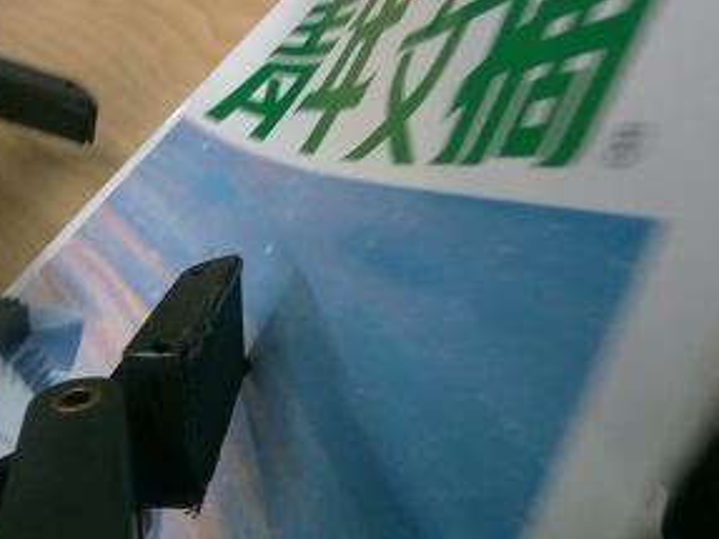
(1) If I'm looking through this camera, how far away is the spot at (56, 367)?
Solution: About 15.2 cm.
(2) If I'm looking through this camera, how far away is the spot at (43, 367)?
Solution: About 15.3 cm.
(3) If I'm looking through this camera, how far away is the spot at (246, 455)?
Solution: About 11.0 cm.
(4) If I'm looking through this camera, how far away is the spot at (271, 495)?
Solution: About 10.3 cm.
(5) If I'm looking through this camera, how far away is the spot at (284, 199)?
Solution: About 15.8 cm.
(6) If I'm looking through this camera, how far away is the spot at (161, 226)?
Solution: About 16.5 cm.
